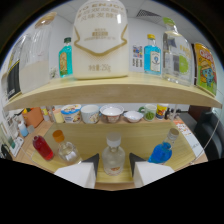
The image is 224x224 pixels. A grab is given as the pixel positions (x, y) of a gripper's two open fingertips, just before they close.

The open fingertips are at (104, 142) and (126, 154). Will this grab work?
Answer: Yes

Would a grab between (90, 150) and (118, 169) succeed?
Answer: No

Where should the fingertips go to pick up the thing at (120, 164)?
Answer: [[102, 140], [129, 155]]

